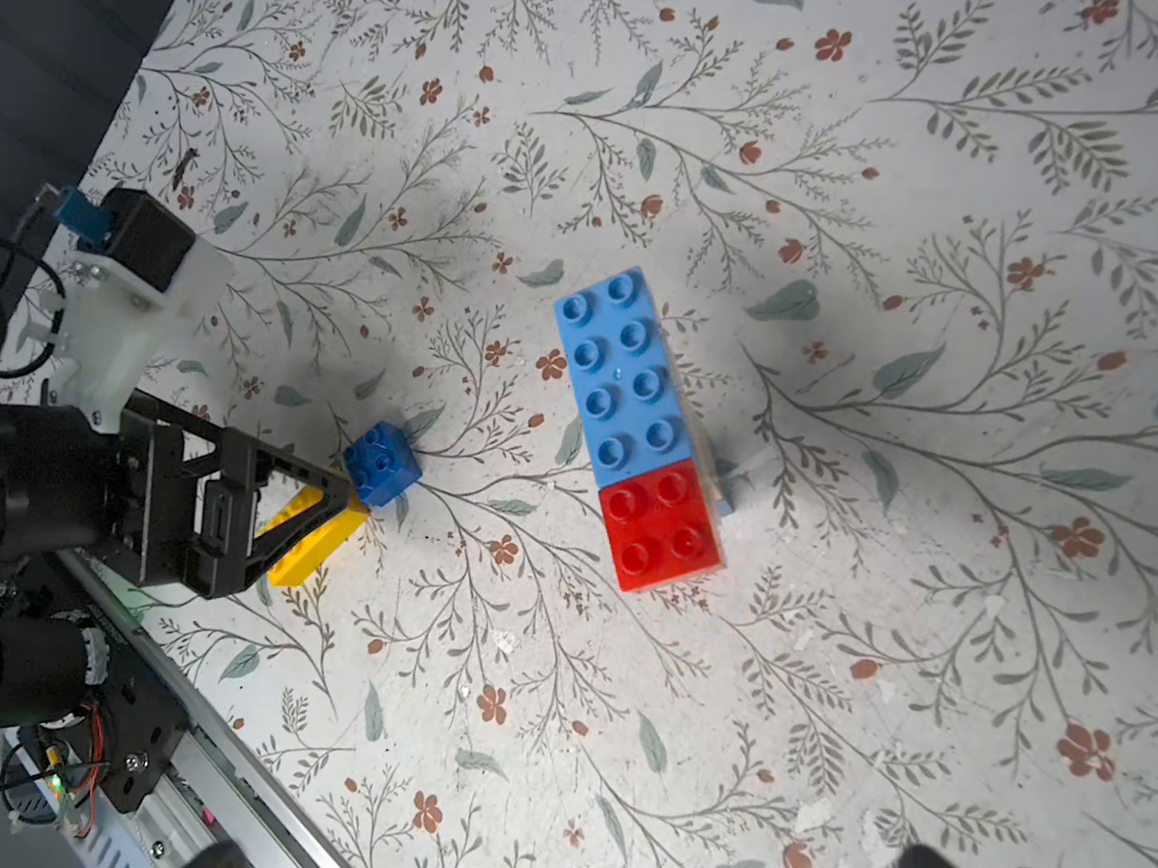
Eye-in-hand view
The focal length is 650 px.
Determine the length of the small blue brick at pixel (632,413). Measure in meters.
That's around 0.062 m.
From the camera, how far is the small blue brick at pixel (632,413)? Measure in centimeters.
20.7 cm from the camera.
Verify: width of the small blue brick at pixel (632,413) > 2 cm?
yep
